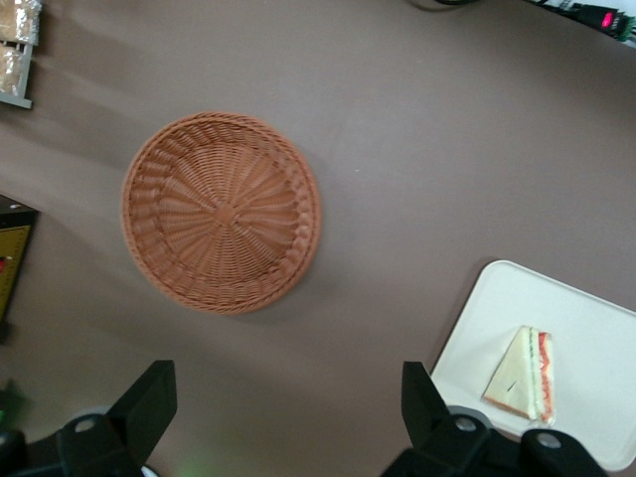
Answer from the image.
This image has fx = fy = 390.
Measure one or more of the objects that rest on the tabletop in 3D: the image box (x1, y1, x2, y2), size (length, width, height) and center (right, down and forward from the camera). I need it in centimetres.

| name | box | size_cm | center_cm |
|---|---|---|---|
| brown wicker basket | [122, 112, 321, 314] | [28.2, 28.2, 5.7] | [-14.1, -3.5, 58.3] |

